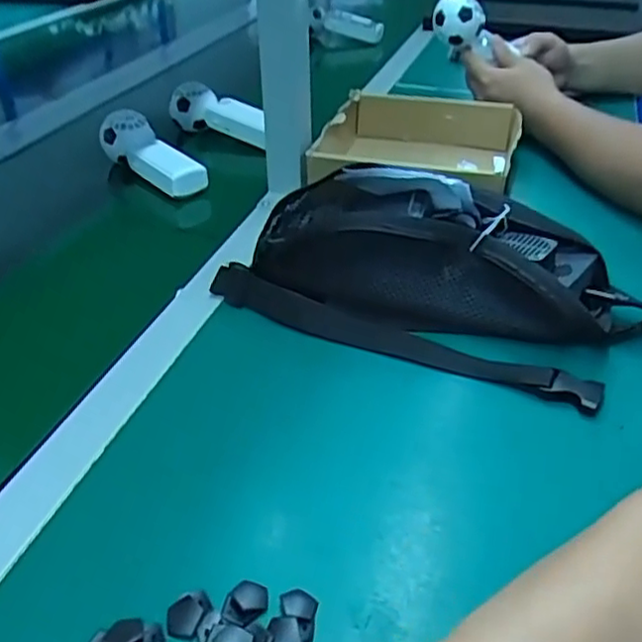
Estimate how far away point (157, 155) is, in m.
0.727
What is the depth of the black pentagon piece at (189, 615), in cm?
32.7
